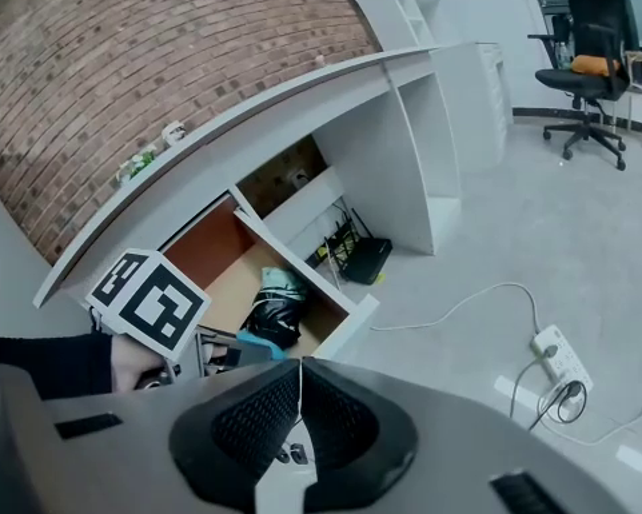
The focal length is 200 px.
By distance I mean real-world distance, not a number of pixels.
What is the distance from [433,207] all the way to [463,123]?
0.65 metres

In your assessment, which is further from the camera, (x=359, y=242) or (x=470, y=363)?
(x=359, y=242)

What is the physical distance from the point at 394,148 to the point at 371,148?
0.09 m

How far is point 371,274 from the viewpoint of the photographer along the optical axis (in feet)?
2.69

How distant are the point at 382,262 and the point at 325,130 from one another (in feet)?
1.94

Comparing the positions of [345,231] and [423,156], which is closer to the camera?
[423,156]

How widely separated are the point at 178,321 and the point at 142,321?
0.03m

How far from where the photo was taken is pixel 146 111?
18.90 inches

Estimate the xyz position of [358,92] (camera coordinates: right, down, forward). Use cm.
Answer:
(9.1, -36.9, 38.1)

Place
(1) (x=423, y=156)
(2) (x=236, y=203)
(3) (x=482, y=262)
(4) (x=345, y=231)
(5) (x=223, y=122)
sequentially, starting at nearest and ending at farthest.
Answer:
(5) (x=223, y=122)
(2) (x=236, y=203)
(3) (x=482, y=262)
(1) (x=423, y=156)
(4) (x=345, y=231)

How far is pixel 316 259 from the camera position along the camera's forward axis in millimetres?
1062

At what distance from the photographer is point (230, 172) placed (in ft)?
0.93

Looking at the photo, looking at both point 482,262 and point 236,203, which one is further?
point 482,262

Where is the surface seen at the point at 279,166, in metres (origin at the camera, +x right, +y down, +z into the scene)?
(-0.181, -0.411, 0.850)

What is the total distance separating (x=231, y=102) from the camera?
653mm

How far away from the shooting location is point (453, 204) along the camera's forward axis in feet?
2.70

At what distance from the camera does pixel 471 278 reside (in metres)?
0.66

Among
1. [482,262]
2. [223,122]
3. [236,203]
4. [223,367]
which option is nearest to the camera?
[223,367]

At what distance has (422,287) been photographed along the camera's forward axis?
72.1 centimetres

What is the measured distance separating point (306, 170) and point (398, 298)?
0.71 meters

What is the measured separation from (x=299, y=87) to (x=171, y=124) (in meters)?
0.56

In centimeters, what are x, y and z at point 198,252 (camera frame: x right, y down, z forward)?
(-21.0, -0.7, 30.8)

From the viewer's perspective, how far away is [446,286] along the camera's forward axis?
2.244 ft
